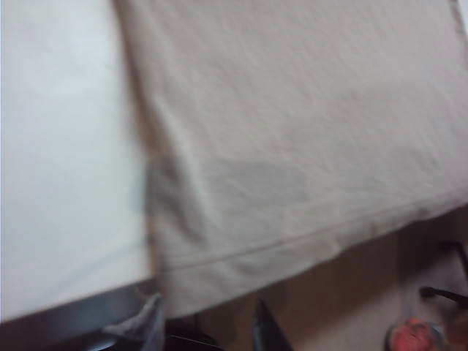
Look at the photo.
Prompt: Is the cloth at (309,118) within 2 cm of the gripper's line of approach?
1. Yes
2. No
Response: 2. No

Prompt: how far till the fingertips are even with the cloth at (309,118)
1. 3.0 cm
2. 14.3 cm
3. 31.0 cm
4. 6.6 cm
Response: 2. 14.3 cm

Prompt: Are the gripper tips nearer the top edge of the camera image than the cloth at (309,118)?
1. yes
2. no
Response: 2. no

